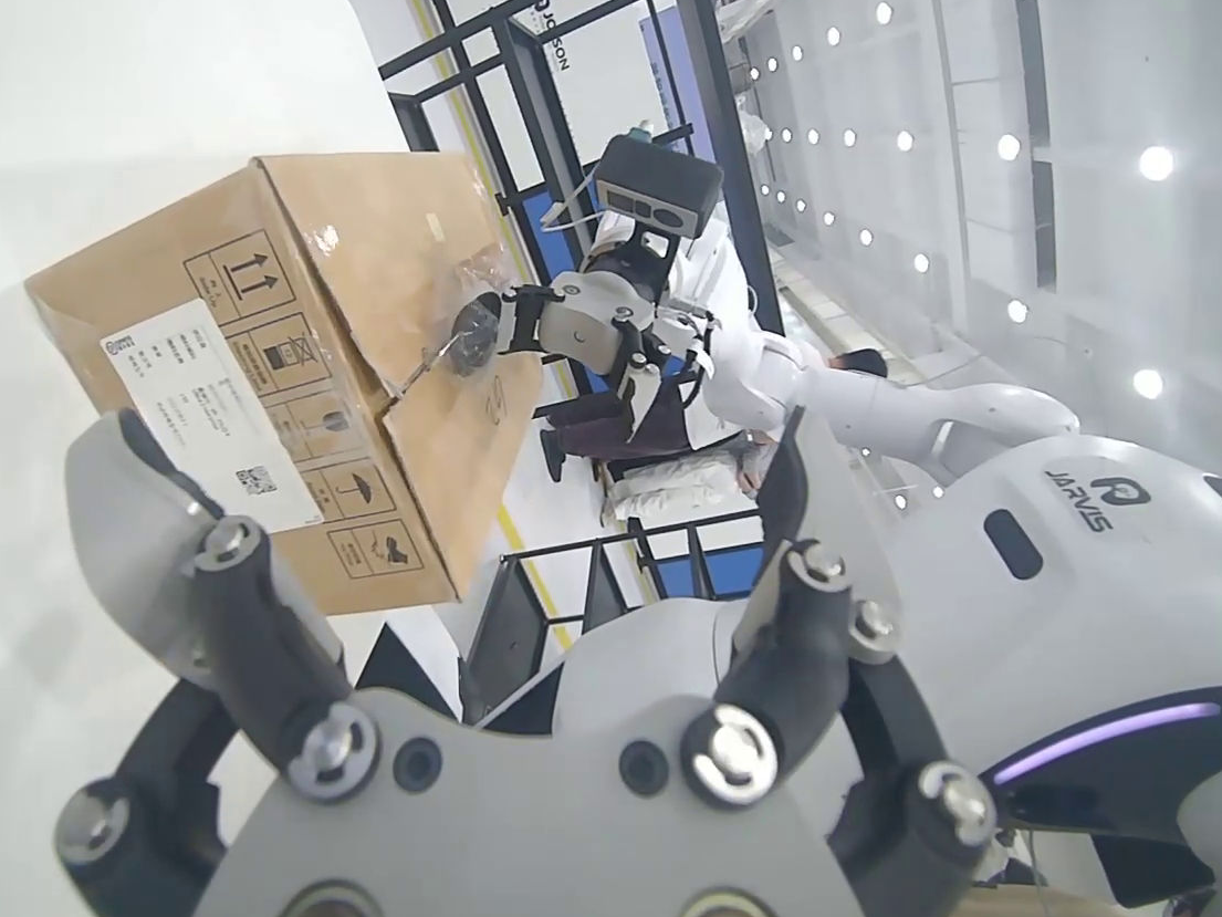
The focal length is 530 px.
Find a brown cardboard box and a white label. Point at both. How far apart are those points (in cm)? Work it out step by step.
Brown cardboard box: pixel (268, 315), depth ≈ 23.8 cm
White label: pixel (184, 381), depth ≈ 26.1 cm
Offset across the image ≈ 6.2 cm
Depth offset = 26.1 - 23.8 = 2.3 cm
Distance = sqrt(offset across the image^2 + depth offset^2) = sqrt(6.2^2 + 2.3^2) = 6.6 cm
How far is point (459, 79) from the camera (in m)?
1.300
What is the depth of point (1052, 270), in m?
4.114
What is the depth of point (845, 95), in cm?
515.4
